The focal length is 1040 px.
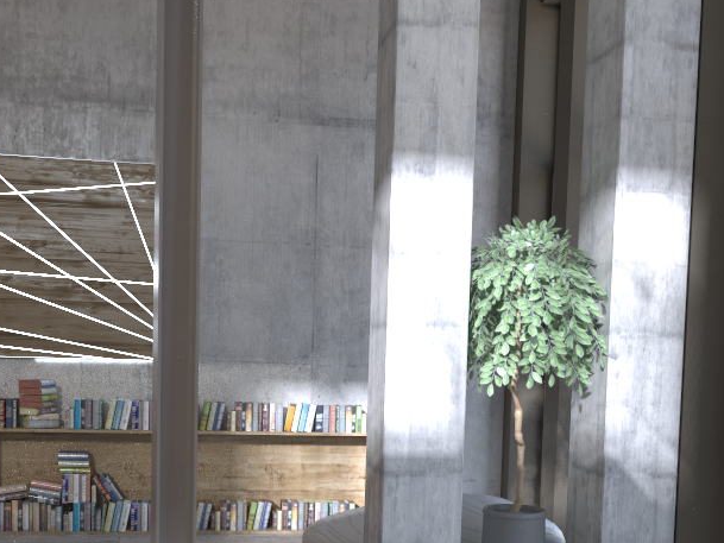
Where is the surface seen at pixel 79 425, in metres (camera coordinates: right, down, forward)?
(-2.12, 1.16, 7.79)

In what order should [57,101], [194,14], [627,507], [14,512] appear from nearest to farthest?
1. [194,14]
2. [627,507]
3. [14,512]
4. [57,101]

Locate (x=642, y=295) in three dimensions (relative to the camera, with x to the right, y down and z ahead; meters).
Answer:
(1.42, 0.12, 5.28)

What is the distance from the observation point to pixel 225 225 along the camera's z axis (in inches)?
329

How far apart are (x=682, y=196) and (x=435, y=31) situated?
149 cm

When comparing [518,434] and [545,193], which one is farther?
[545,193]

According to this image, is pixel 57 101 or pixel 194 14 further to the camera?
pixel 57 101

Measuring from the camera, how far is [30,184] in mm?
8099

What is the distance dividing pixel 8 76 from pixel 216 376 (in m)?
2.72

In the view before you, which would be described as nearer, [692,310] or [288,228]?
[692,310]

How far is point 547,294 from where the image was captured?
526cm

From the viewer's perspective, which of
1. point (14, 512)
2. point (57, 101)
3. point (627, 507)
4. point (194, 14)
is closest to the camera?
point (194, 14)

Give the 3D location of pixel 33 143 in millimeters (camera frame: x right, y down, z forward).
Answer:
(-2476, -949, 8149)

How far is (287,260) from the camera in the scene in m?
8.42

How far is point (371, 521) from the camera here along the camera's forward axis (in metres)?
5.26

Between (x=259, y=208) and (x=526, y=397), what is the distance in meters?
2.64

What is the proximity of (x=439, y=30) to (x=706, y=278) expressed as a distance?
1831 millimetres

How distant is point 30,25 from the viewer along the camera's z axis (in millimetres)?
8201

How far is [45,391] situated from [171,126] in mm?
6581

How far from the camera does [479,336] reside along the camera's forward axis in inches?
205

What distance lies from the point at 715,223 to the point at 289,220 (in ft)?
12.8

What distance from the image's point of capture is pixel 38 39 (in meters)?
8.21

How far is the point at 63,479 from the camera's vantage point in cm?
776
